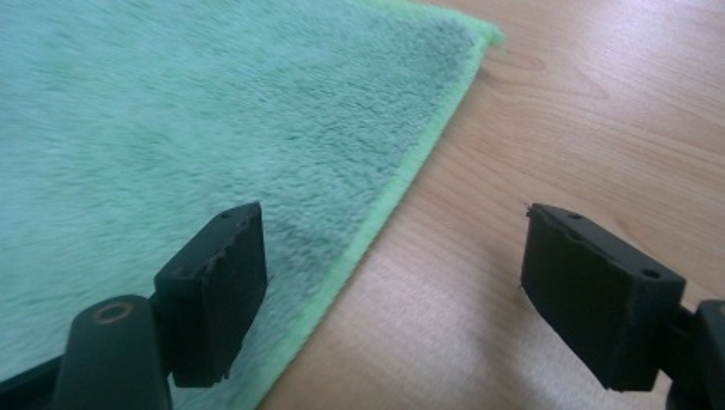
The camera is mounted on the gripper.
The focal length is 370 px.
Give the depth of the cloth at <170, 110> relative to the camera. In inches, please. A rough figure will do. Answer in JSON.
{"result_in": 5}

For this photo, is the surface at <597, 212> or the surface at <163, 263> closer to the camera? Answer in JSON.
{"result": "surface at <163, 263>"}

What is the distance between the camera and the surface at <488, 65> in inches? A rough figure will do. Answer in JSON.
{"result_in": 6}

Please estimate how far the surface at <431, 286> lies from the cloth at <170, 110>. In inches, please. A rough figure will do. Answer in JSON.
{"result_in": 4}

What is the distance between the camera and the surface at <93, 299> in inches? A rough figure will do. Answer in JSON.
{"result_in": 4}

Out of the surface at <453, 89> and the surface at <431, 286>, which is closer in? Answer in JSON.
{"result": "surface at <431, 286>"}

